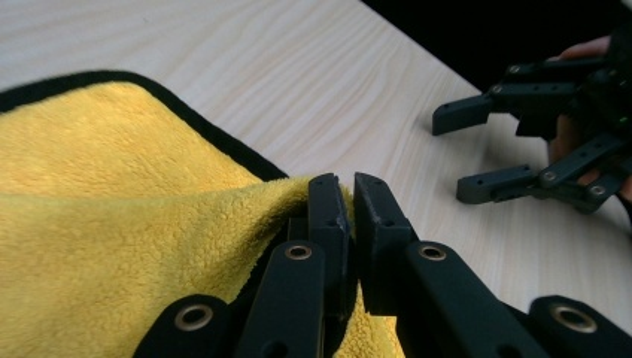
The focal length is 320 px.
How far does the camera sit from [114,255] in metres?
0.092

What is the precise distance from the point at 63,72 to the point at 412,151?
0.658 ft

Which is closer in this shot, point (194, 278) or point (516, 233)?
point (194, 278)

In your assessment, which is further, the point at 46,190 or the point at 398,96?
the point at 398,96

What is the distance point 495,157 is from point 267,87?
0.194 metres

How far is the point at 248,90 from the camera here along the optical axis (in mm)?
191

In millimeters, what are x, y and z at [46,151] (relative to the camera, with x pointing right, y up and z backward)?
(-104, 11, -124)

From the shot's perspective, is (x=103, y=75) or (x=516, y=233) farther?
(x=516, y=233)

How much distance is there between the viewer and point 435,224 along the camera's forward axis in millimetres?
194

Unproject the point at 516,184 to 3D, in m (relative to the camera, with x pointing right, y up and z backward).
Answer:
(0.118, -0.003, -0.190)

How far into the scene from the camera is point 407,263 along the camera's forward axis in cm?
6.8

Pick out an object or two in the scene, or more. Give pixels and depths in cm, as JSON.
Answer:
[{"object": "yellow cloth", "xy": [112, 224], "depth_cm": 9.6}]

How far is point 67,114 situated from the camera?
0.445ft

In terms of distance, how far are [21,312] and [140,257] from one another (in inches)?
1.08

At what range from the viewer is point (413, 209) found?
19.3cm

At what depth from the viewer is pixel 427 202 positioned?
0.201 metres

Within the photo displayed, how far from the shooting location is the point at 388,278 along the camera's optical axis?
8.0 cm

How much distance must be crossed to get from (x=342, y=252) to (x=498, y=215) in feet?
0.609
